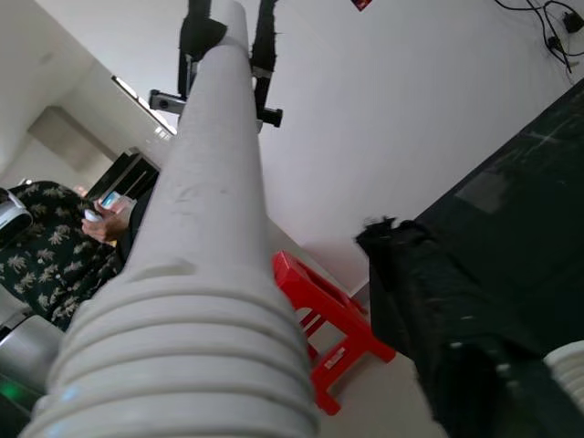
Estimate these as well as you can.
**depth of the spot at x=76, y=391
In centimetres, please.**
7.1 centimetres

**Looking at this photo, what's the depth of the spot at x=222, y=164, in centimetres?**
11.3 centimetres

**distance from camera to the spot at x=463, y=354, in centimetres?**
8.1 centimetres

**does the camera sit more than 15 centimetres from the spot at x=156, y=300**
Nope

